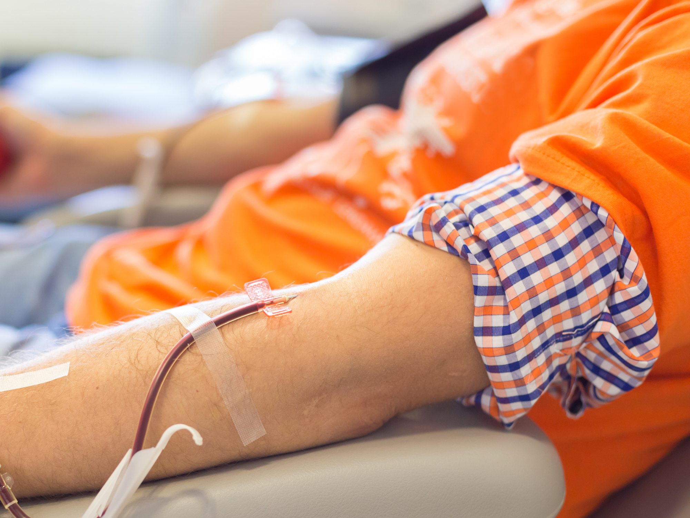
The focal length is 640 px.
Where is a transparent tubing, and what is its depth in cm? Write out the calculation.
Pixel: (178, 353)
Endpoints: (131, 453), (292, 295)
Span in pixels = sqrt((292 - 131)^2 + (453 - 295)^2) = 226 px
Real span ≈ 12.6 cm
Distance from the camera = focal length * real span / span in pixels = 640 * 12.6 / 226 = 35.7 cm
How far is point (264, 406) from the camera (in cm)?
36.8
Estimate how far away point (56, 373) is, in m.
0.373
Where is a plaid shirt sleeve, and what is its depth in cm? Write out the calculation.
Pixel: (544, 290)
Endpoints: (470, 185), (617, 396)
Span in pixels = sqrt((617 - 470)^2 + (396 - 185)^2) = 257 px
Real span ≈ 15.2 cm
Distance from the camera = focal length * real span / span in pixels = 640 * 15.2 / 257 = 37.9 cm
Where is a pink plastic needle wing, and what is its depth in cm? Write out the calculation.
Pixel: (265, 294)
Endpoints: (249, 281), (284, 314)
Span in pixels = sqrt((284 - 249)^2 + (314 - 281)^2) = 48 px
Real span ≈ 2.8 cm
Distance from the camera = focal length * real span / span in pixels = 640 * 2.8 / 48 = 37.3 cm
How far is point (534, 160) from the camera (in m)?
0.384
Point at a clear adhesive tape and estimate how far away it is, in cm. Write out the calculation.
Pixel: (222, 371)
Endpoints: (187, 306), (258, 437)
Span in pixels = sqrt((258 - 187)^2 + (437 - 306)^2) = 149 px
Real span ≈ 8.5 cm
Distance from the camera = focal length * real span / span in pixels = 640 * 8.5 / 149 = 36.5 cm
